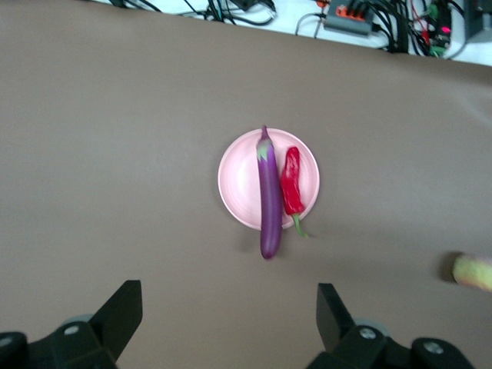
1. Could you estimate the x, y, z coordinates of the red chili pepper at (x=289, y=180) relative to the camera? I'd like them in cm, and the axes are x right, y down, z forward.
(7.8, -1.4, 56.7)
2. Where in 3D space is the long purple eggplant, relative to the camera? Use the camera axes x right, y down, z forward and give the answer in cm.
(4.2, 0.5, 55.8)
